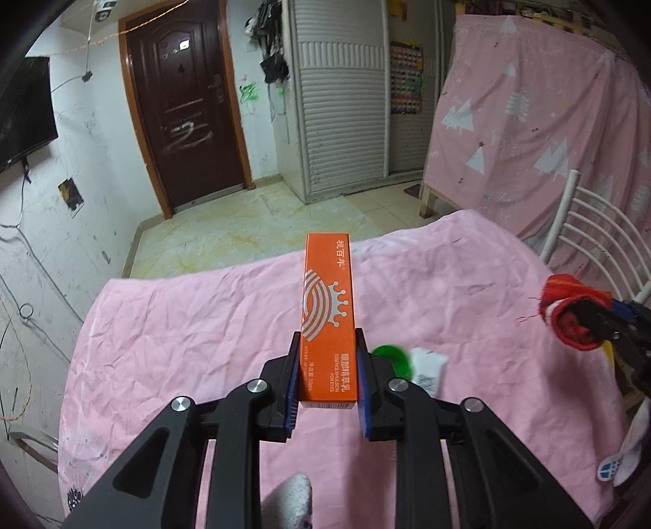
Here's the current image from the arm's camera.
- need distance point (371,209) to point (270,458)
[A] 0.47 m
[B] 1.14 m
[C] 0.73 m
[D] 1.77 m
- [D] 1.77 m
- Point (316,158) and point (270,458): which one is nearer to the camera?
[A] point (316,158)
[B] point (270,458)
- [B] point (270,458)
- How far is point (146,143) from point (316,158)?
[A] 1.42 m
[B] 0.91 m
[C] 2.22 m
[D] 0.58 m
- [A] 1.42 m
